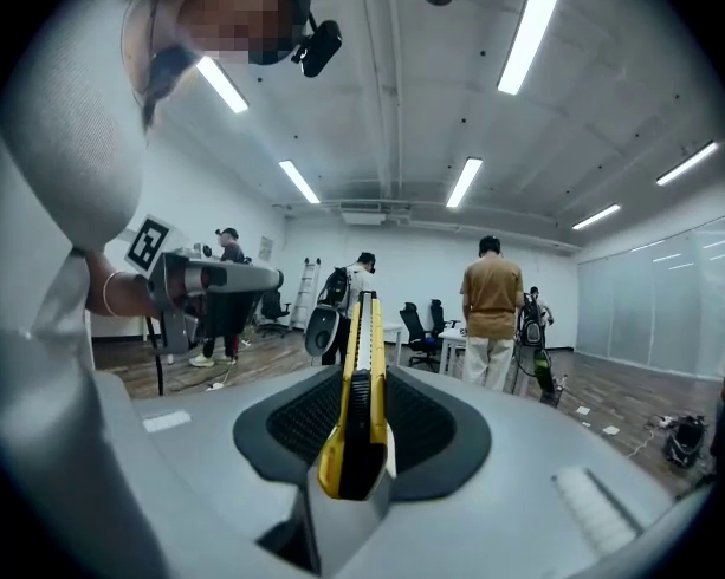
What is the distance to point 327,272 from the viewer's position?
414.2cm

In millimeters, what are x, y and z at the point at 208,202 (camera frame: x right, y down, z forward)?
(-2664, -1460, 2318)

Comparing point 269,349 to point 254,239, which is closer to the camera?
point 269,349

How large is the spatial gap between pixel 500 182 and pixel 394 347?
3.903 metres

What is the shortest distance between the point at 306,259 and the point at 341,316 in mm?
3106

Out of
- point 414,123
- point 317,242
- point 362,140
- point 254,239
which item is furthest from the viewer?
point 317,242

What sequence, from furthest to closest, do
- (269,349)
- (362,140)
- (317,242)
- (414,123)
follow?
(317,242)
(269,349)
(362,140)
(414,123)

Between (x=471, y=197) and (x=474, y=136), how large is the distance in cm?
165.5

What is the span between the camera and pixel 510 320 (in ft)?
3.298

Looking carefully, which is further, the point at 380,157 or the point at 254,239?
the point at 254,239

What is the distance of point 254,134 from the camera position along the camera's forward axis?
191.0 cm

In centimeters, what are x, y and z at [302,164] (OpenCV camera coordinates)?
(-109.2, -222.4, 270.1)

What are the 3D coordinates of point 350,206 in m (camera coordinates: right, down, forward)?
(-0.254, -1.760, 3.541)

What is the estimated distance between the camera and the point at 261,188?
11.076 feet

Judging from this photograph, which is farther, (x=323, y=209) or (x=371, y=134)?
(x=323, y=209)

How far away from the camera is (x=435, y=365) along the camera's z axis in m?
2.413

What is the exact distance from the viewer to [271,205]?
12.199 feet

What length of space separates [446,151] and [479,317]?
270.4 cm

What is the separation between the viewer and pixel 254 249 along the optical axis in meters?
3.541

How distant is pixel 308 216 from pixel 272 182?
131.3cm

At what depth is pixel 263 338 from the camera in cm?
325.7

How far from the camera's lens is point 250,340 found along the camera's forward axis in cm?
293.0

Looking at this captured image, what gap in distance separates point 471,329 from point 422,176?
3.034m
